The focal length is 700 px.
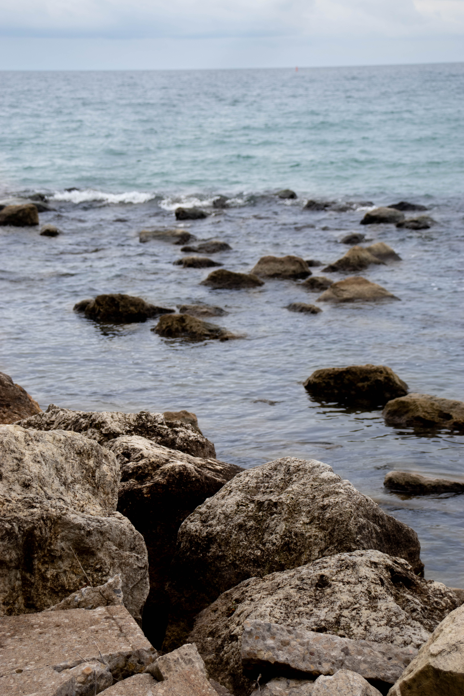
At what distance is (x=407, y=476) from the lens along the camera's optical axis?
6980mm

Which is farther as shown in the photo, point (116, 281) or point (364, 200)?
point (364, 200)

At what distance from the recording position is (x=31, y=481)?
3.93 meters

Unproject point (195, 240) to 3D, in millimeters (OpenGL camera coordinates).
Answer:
(-1113, 3278, -21406)

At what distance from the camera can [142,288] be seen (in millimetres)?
15742

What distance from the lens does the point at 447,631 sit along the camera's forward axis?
2945 mm

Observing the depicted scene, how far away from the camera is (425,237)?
2114cm

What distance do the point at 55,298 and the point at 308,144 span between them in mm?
32814

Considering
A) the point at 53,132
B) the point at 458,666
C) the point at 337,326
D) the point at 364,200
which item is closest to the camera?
the point at 458,666

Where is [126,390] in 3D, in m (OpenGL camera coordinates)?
(-1.48, -0.59, -9.79)

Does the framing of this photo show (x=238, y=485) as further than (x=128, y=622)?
Yes

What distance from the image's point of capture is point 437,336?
12117 mm

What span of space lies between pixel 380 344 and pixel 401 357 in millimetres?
723

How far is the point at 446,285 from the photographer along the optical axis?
1574cm

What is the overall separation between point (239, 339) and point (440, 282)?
627 centimetres

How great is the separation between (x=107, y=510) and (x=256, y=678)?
137cm

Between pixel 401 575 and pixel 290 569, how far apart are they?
2.23ft

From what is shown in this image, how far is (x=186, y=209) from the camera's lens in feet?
84.9

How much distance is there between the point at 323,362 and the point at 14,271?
9709 millimetres

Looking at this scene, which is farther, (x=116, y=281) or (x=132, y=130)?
(x=132, y=130)

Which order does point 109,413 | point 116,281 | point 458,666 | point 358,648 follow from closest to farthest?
point 458,666, point 358,648, point 109,413, point 116,281

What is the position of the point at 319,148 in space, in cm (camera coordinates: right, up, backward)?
(534, 1210, -4253)

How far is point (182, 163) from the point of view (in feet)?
130
